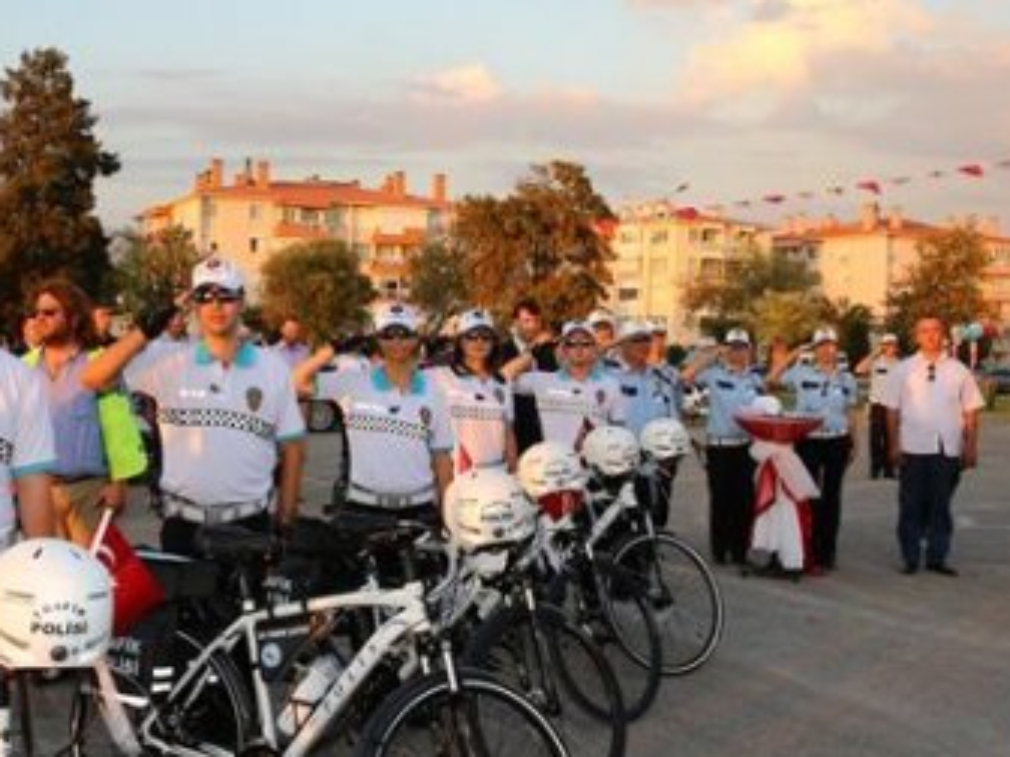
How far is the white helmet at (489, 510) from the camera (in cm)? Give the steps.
Endpoints: (442, 509), (535, 508)
Actual size ~ 34.2 cm
Size in the image = sqrt((535 - 442)**2 + (509 - 508)**2) = 93 px
Focal length ~ 1450 px
Distance = focal length * actual size / size in the image = 1450 * 34.2 / 93 = 533.2 cm
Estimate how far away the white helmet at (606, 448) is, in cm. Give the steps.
Endpoints: (580, 451), (640, 450)
Actual size ~ 32.7 cm
Size in the image = sqrt((640 - 580)**2 + (451 - 450)**2) = 60 px
Distance = focal length * actual size / size in the image = 1450 * 32.7 / 60 = 790.3 cm
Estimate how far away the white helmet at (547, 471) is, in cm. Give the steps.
Endpoints: (516, 473), (586, 474)
Actual size ~ 32.1 cm
Size in the image = sqrt((586 - 516)**2 + (474 - 473)**2) = 70 px
Distance = focal length * actual size / size in the image = 1450 * 32.1 / 70 = 664.9 cm
